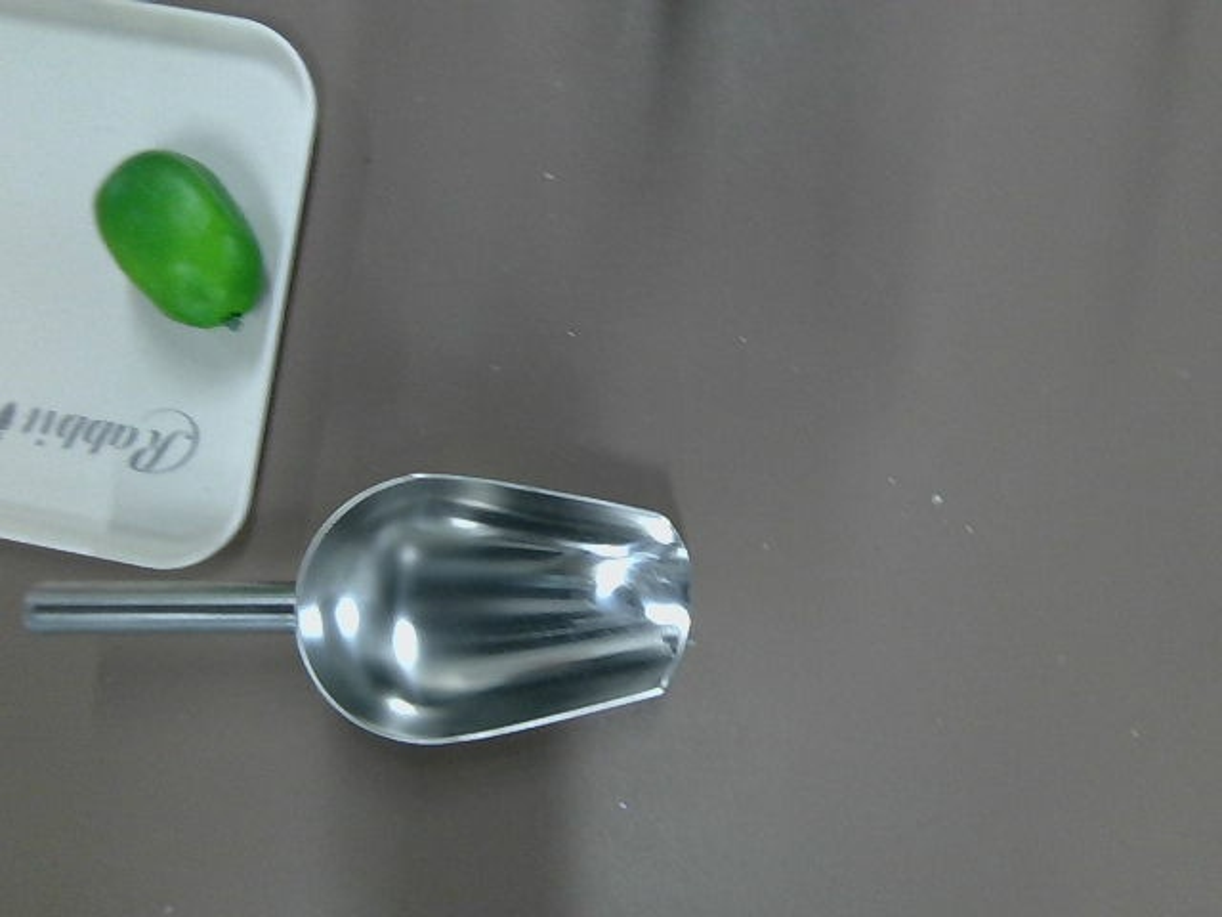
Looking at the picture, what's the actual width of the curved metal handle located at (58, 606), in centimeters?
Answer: 1.7 cm
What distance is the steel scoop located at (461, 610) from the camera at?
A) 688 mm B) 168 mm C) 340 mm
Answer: C
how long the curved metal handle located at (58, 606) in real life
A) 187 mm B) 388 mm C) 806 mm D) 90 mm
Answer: D
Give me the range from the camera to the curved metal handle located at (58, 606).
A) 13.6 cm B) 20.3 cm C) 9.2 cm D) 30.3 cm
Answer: D
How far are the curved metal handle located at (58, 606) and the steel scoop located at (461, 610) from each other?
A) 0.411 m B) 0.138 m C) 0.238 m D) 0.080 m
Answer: B
